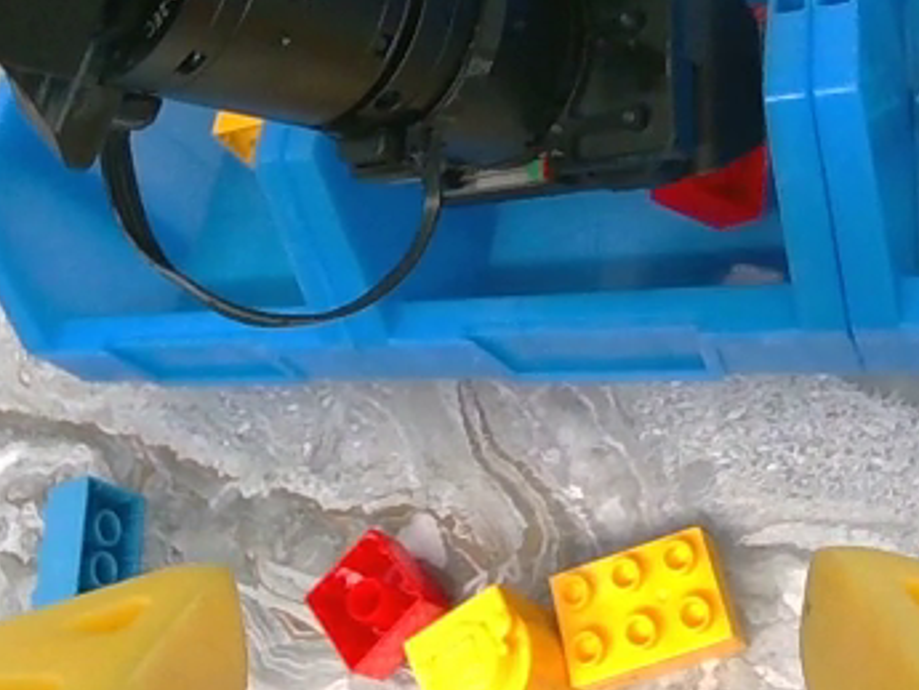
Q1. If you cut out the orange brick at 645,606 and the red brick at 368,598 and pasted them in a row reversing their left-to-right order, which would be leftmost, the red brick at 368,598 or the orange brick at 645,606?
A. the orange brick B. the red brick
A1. A.

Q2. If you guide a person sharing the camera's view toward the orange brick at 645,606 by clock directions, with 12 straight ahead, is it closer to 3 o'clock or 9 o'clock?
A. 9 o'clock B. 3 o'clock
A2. B.

